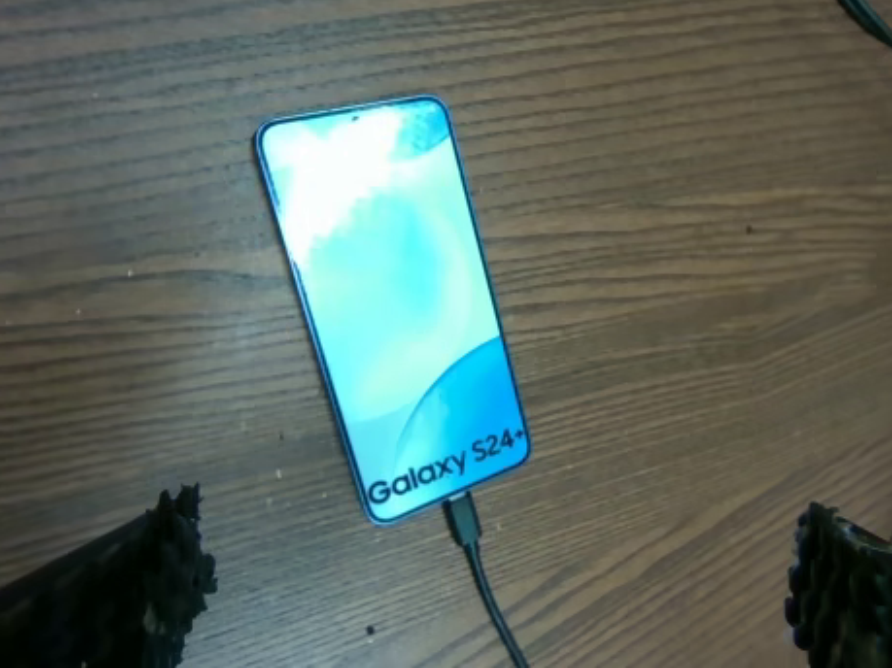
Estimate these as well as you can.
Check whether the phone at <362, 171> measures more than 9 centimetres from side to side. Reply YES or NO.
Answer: NO.
